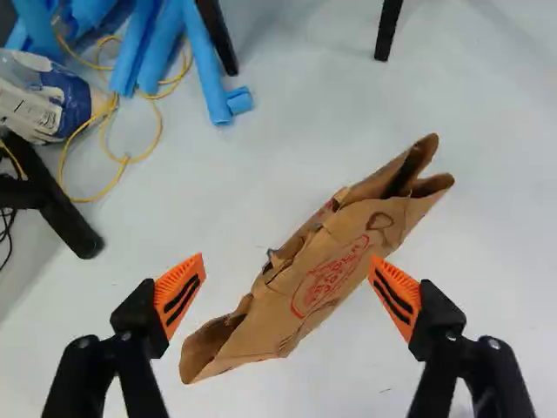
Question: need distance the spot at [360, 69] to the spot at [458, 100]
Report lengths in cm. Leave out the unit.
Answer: 27.7

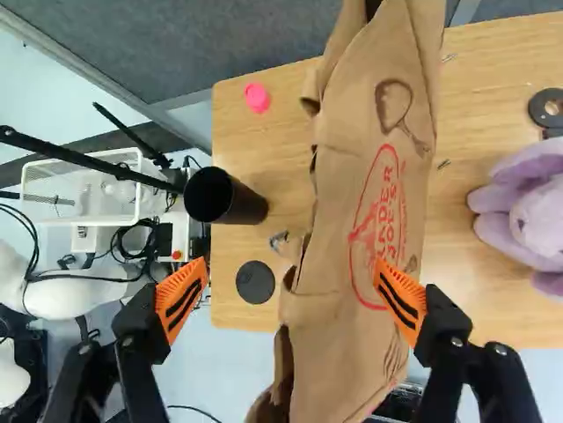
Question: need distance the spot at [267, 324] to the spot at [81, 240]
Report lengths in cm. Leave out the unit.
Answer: 80.6

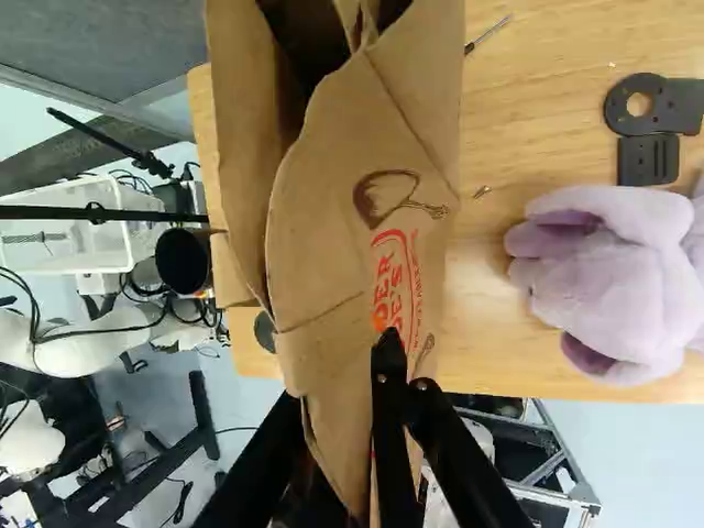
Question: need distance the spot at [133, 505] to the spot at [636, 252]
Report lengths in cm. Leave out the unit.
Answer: 197.7

